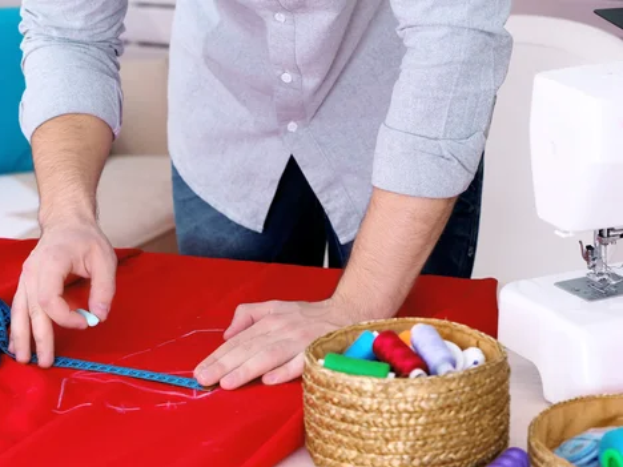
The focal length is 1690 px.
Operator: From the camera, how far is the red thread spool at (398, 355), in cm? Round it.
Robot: 153
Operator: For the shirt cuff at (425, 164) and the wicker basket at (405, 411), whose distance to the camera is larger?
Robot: shirt cuff
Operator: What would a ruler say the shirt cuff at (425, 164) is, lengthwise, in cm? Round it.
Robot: 11
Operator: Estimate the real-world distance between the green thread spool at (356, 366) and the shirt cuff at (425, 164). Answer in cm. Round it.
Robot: 37
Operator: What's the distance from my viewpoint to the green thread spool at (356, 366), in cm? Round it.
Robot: 153
